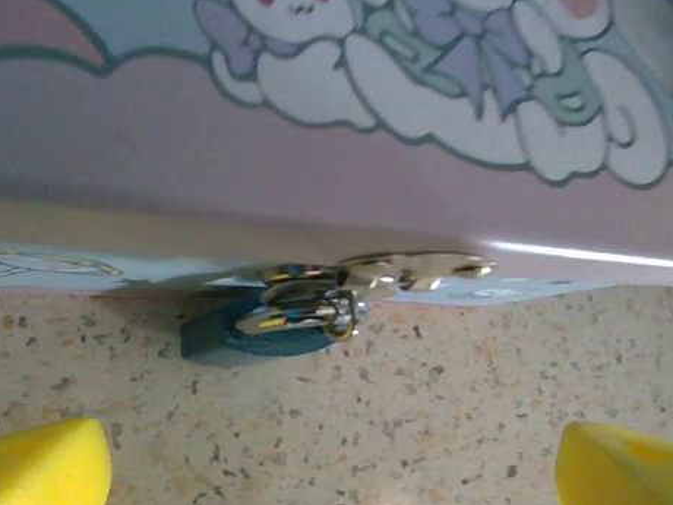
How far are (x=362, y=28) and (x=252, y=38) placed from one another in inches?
0.53

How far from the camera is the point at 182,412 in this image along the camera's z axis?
115 mm

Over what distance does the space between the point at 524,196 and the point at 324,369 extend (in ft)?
0.256

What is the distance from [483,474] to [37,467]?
11.6 cm

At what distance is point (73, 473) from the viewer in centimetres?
8.2

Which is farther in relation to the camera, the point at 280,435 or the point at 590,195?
the point at 280,435

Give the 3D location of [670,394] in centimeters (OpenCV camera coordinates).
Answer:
(11.8, 5.0, 20.3)

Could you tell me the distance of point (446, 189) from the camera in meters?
0.062

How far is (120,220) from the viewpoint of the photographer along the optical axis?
0.048 m

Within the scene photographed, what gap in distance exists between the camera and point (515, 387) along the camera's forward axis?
16.5 centimetres

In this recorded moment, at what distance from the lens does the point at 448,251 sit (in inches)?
2.57

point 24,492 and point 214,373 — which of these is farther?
point 214,373

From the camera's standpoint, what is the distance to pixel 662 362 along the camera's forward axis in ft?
0.671

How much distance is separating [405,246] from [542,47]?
3.6cm

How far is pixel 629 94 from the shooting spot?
8.5cm

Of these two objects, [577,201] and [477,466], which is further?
[477,466]

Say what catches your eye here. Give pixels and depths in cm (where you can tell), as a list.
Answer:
- tin (294, 170): 5.3 cm
- tabletop (470, 397): 15.5 cm
- hasp (419, 272)
- padlock (250, 330): 9.2 cm

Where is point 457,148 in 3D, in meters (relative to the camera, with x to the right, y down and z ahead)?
(0.014, -0.012, 0.064)
